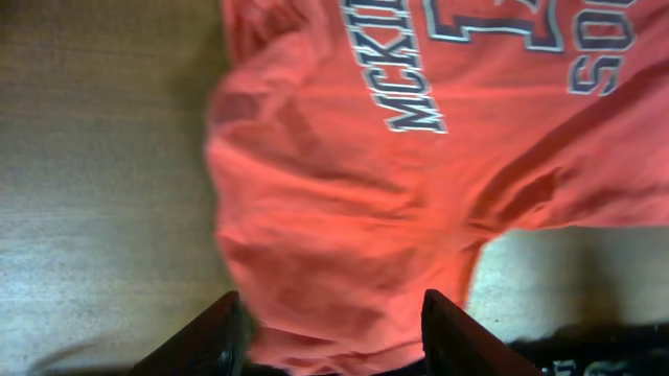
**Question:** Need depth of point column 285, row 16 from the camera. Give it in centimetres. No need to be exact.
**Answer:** 22 cm

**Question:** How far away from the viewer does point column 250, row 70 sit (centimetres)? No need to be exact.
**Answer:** 22 cm

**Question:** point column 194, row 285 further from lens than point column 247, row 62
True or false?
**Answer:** true

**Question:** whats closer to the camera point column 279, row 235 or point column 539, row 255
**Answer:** point column 279, row 235

